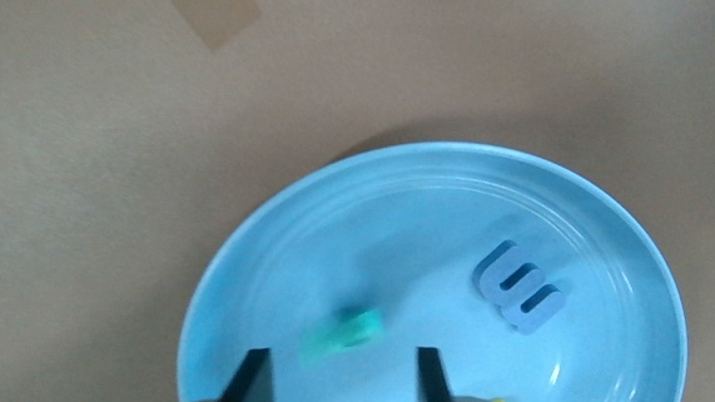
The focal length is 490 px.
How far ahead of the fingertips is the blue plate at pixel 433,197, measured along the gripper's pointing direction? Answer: 0.026m
